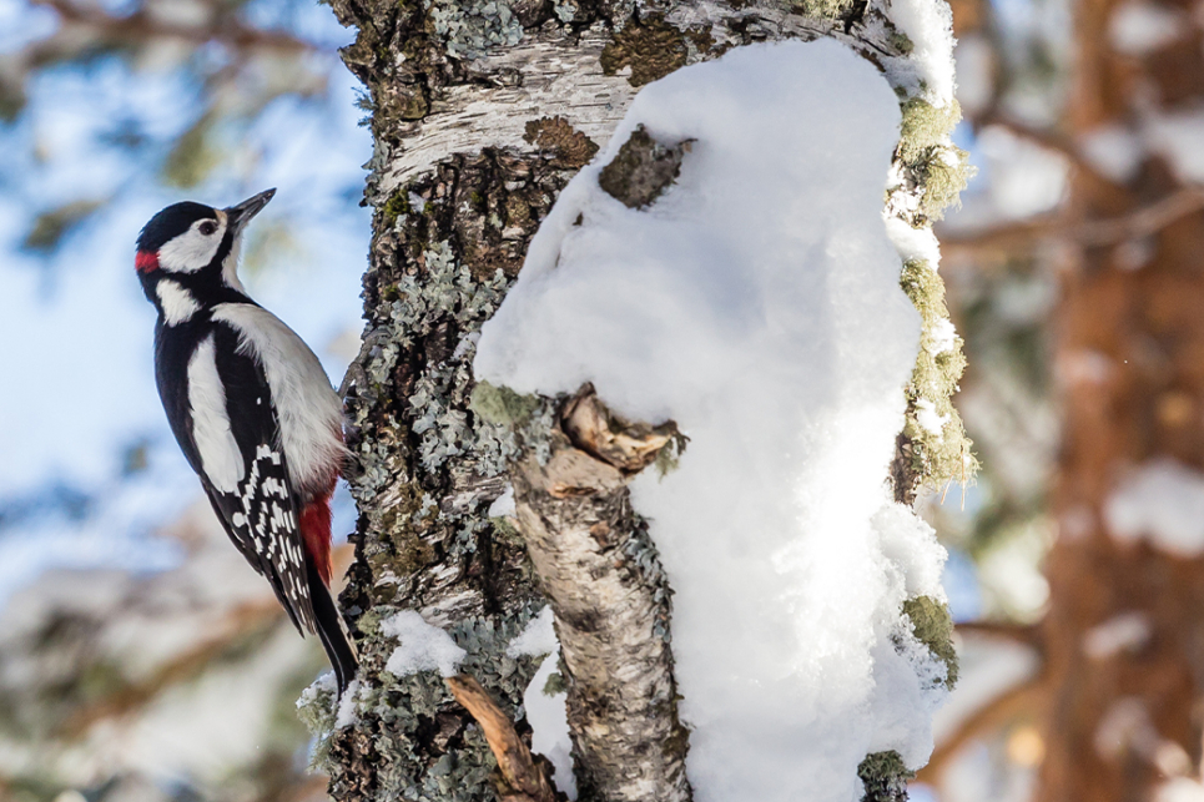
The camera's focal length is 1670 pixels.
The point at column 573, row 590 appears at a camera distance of 0.379m.
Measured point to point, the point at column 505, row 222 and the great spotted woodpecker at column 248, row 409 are 0.253m apart.
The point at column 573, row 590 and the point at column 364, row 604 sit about 0.114m from each other.
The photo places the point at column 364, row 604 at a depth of 0.474m.
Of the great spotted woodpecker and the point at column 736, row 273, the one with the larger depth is the great spotted woodpecker.
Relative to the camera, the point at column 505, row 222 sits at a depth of 0.467m.
